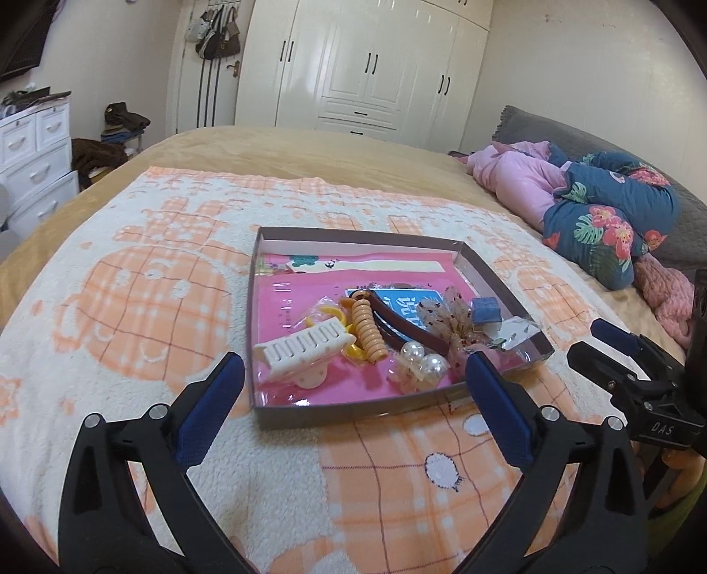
viewer distance to the spot at pixel column 254, row 115	2093 mm
distance from the spot at pixel column 553, row 293 to the spot at pixel column 343, row 341	440 mm
dist the spot at pixel column 278, row 173 to the spot at pixel column 178, row 186	244 mm
